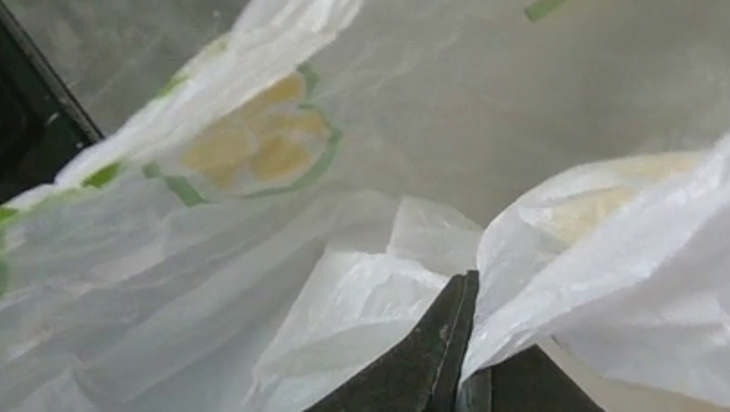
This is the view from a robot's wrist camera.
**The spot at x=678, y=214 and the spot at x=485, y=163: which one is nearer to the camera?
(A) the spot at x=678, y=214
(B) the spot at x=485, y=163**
A

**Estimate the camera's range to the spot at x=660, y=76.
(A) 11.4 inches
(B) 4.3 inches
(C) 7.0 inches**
A

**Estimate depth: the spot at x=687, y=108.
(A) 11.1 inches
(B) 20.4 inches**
A

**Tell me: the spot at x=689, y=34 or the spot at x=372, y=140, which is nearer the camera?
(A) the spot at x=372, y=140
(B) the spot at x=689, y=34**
A

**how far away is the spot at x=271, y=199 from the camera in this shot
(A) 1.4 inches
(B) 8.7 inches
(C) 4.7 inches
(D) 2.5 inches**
B

